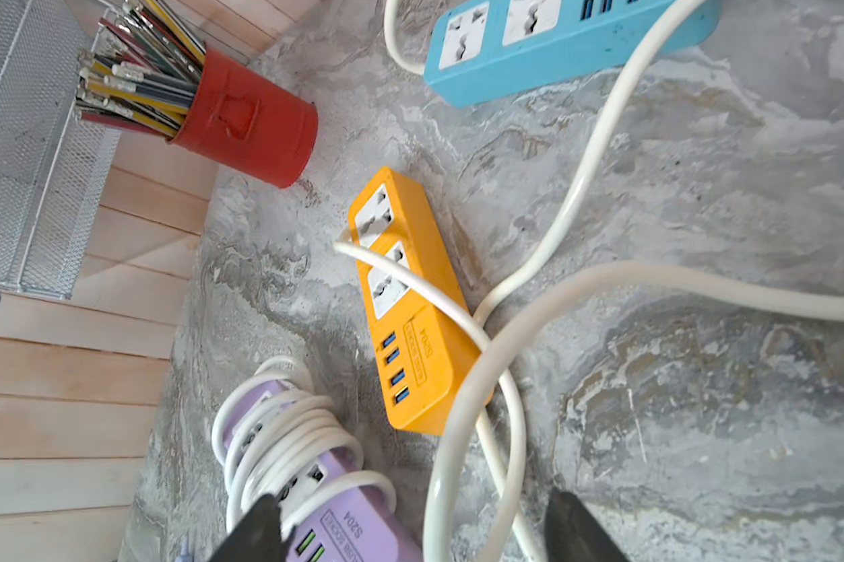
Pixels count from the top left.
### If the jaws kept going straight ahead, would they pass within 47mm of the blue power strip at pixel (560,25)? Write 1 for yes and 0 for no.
0

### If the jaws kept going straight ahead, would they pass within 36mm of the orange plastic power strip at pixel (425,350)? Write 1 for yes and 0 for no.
0

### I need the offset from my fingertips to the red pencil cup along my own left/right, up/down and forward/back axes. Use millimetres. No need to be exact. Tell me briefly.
158mm to the left, 7mm up and 358mm forward.

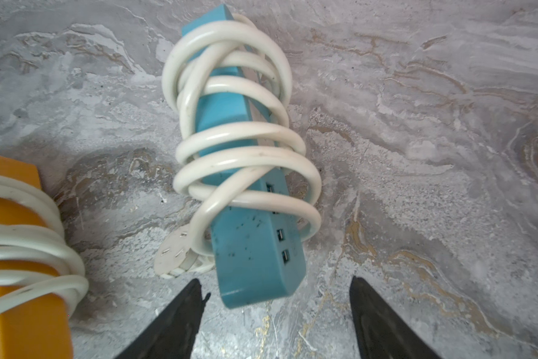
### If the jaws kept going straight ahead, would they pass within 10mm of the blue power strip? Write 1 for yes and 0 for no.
0

